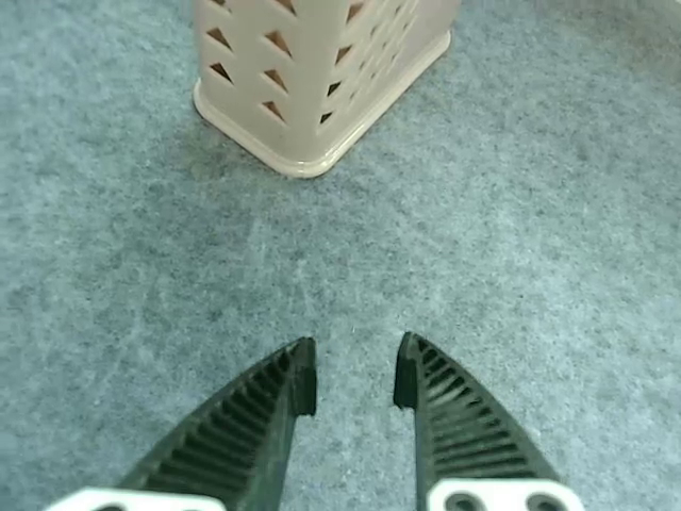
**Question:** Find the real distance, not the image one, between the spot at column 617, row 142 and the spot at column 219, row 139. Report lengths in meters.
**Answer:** roughly 0.210 meters

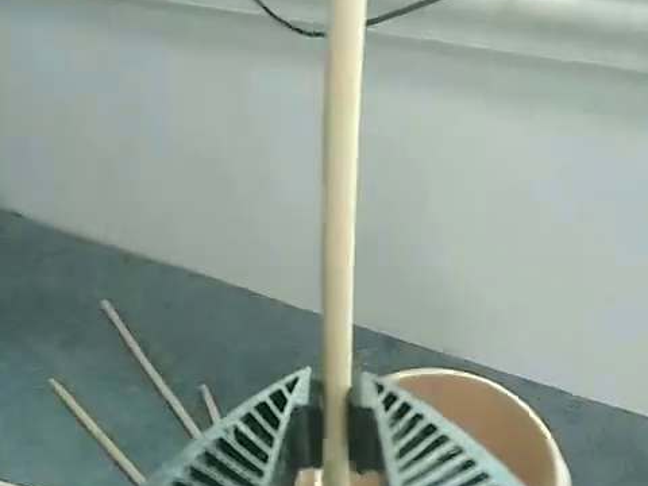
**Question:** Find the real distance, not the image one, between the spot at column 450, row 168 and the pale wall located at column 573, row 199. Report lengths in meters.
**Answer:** roughly 0.073 meters

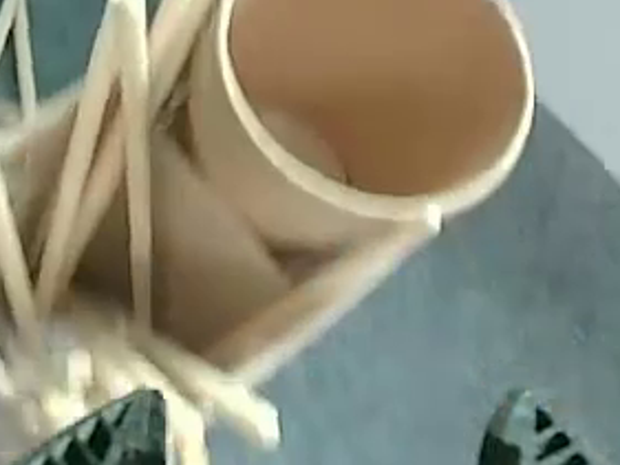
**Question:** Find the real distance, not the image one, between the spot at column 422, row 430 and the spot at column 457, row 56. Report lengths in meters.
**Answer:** roughly 0.195 meters

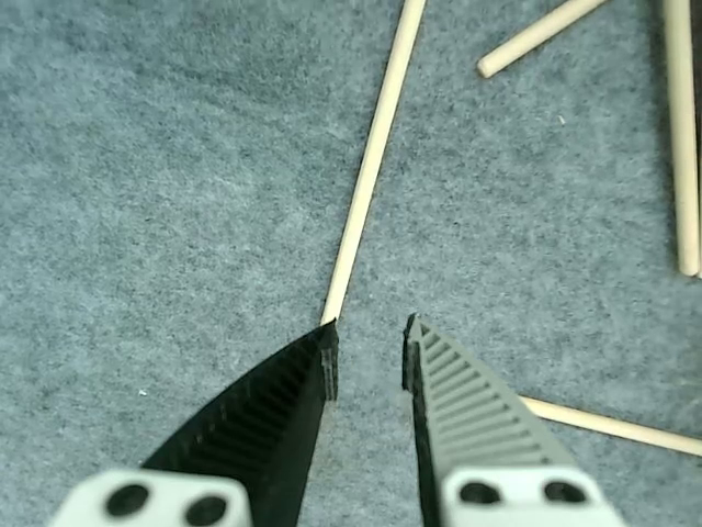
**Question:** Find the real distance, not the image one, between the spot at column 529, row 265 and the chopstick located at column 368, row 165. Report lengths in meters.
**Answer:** roughly 0.064 meters

